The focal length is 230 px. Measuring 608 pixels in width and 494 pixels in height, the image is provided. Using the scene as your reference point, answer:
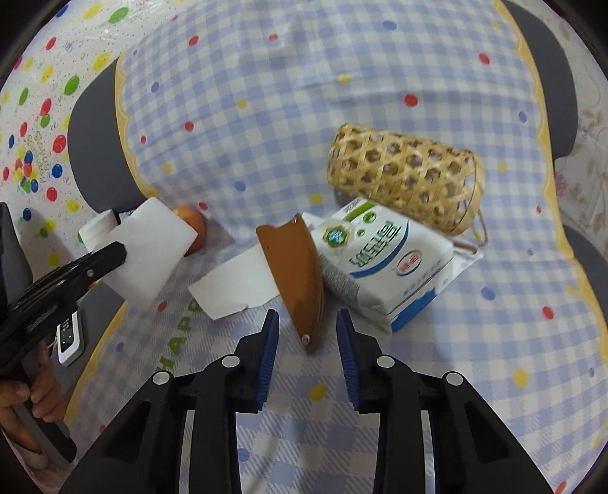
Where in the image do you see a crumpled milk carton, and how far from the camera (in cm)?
(384, 262), 15.3 cm

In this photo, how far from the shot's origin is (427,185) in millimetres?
164

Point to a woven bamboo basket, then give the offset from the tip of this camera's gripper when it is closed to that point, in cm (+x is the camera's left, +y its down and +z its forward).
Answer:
(407, 182), offset (-8.0, -9.8, 4.1)

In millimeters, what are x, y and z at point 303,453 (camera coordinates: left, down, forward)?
(2, 111, 99)

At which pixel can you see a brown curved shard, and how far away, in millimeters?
(295, 277), 187 millimeters

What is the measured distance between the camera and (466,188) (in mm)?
151

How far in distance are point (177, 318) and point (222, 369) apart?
0.173 m

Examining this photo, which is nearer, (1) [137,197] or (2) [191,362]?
(2) [191,362]

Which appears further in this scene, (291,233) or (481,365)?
(291,233)

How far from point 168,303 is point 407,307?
241 mm

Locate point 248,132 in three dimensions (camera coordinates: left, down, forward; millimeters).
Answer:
(62, -136, 219)

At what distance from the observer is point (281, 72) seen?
0.186 metres

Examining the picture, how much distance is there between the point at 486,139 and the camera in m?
0.187

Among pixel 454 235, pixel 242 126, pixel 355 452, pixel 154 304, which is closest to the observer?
pixel 355 452

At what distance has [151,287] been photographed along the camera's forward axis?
163 mm

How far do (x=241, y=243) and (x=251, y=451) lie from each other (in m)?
0.242

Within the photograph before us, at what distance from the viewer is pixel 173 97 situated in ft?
0.638

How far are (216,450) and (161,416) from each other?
0.021 meters

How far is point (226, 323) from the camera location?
0.185 metres

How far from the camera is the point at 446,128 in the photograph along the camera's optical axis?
19.8 cm

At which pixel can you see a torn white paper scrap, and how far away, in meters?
[236,289], 0.210 meters
